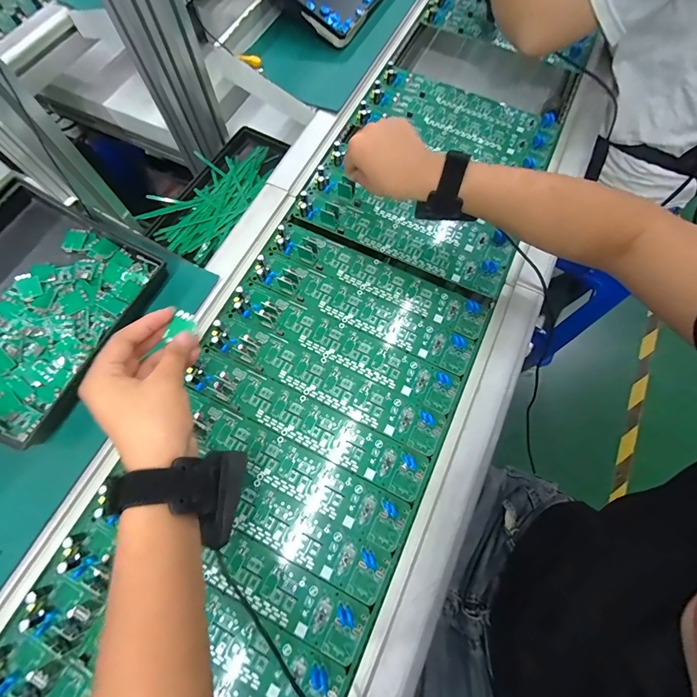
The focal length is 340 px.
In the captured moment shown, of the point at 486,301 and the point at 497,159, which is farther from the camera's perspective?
the point at 497,159

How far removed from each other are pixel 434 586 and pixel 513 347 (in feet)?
0.821

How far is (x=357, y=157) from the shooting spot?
1.172ft

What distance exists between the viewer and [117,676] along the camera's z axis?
0.172 meters

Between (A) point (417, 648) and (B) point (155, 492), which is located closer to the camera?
(B) point (155, 492)

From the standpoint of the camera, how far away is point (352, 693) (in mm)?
286

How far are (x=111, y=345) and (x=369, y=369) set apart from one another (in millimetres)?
240

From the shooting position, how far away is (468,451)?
1.131ft

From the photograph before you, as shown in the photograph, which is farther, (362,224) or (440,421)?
(362,224)

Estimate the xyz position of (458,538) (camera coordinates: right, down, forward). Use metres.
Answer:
(0.103, 0.177, 0.317)

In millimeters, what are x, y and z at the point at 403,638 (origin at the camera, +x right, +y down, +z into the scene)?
(47, 248, 291)

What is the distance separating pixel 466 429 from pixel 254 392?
22.9 cm

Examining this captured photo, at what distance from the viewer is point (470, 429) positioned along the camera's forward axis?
0.351 meters

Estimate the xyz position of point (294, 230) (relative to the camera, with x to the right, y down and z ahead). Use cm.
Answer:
(-7.0, -15.3, 44.2)

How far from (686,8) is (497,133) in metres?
0.248

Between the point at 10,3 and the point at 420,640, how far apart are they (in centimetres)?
109.7

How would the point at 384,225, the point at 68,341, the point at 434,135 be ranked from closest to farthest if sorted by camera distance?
1. the point at 68,341
2. the point at 384,225
3. the point at 434,135

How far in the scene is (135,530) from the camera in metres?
0.199

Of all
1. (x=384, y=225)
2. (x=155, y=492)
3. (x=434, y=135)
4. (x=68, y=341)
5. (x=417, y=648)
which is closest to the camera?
(x=155, y=492)

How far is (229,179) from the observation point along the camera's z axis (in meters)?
0.567

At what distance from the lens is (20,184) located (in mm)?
360

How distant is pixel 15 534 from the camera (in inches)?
12.70
